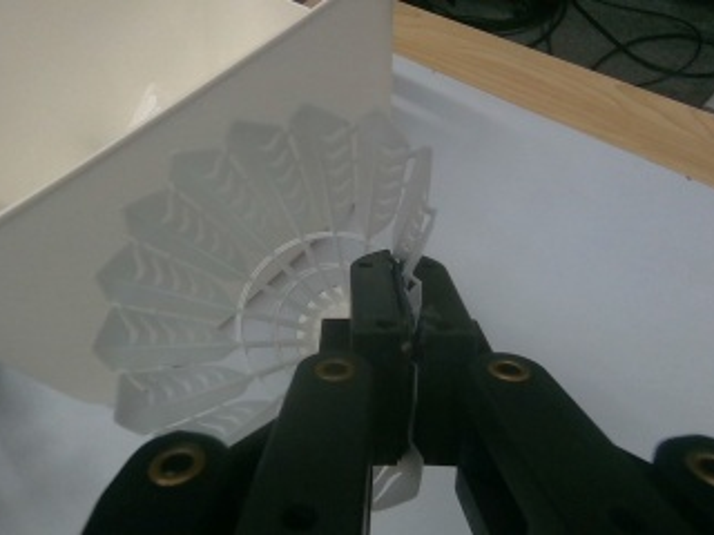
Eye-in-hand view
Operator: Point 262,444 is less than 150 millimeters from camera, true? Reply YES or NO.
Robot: YES
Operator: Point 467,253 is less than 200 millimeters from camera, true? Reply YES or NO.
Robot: NO
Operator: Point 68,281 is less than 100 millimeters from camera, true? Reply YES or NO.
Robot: NO
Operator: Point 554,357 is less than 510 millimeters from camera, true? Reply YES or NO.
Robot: YES
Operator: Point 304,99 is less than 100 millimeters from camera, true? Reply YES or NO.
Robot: NO
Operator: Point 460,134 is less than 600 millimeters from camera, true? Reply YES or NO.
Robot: YES
